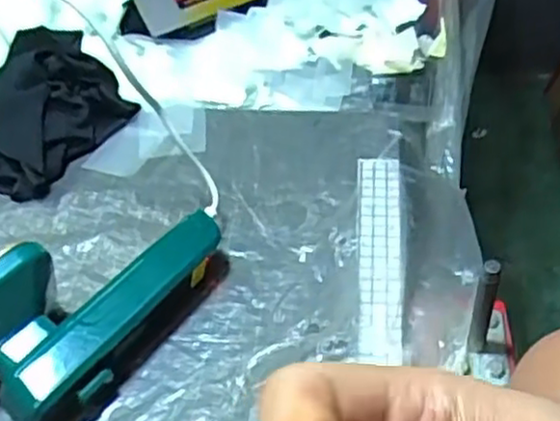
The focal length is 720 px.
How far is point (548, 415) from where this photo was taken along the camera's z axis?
18.2 cm

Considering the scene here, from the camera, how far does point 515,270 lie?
4.792 ft

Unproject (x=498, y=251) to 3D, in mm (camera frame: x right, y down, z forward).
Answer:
(502, 94, 1608)

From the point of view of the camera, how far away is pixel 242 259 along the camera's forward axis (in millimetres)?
509

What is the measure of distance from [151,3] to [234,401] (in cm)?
41.4

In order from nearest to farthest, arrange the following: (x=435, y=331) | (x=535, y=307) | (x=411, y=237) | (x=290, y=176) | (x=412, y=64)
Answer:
(x=435, y=331) < (x=411, y=237) < (x=290, y=176) < (x=412, y=64) < (x=535, y=307)

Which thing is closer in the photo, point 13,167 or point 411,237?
point 411,237

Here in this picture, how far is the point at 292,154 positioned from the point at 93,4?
0.248 m

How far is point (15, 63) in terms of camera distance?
0.604 metres

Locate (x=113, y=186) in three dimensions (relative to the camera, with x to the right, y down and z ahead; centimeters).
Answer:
(-12.5, -1.8, 56.3)

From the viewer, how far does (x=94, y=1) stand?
26.50 inches

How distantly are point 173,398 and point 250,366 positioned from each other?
4.8cm

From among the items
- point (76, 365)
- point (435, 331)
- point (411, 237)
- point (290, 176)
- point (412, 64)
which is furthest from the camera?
point (412, 64)

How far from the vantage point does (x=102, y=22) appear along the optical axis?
0.673 m

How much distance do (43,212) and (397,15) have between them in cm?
36.8

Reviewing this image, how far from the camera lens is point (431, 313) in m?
0.467

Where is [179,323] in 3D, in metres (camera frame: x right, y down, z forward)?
(-0.064, 0.073, 0.476)

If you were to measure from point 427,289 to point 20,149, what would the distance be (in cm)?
31.8

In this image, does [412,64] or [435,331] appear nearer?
[435,331]

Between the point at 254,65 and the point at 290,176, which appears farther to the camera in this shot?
the point at 254,65

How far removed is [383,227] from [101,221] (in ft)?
0.676

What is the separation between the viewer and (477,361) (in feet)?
1.483

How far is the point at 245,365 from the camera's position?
0.440 meters
